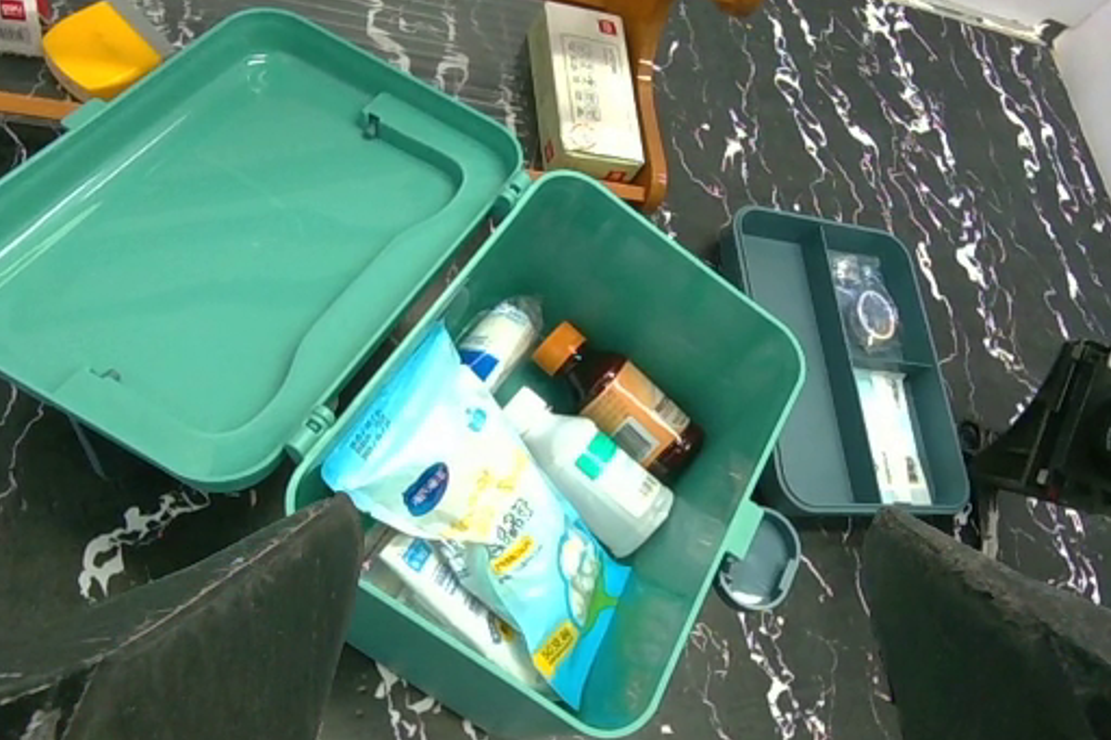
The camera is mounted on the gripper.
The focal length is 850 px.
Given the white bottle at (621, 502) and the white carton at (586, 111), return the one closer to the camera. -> The white bottle, it seems.
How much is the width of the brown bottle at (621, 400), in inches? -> That'd be about 1.4 in.
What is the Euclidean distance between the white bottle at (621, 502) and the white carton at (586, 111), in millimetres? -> 252 mm
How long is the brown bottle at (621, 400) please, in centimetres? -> Roughly 10.1 cm.
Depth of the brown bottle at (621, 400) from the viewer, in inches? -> About 17.9 in.
